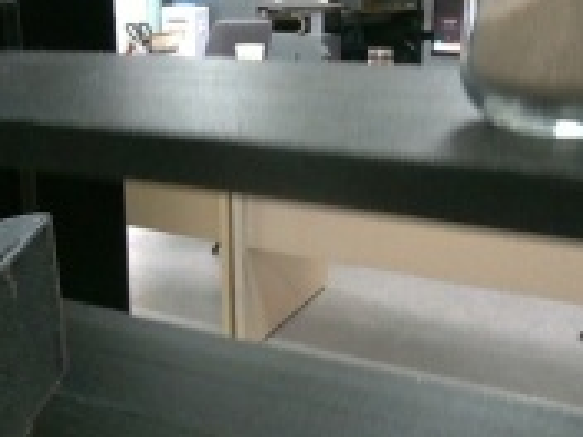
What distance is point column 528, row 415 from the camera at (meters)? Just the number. 0.32
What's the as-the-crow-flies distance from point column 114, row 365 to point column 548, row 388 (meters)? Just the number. 1.71
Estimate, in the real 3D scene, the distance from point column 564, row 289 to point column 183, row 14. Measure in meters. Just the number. 3.45
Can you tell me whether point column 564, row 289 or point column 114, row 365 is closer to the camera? point column 114, row 365
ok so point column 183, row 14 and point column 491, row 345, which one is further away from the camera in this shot point column 183, row 14
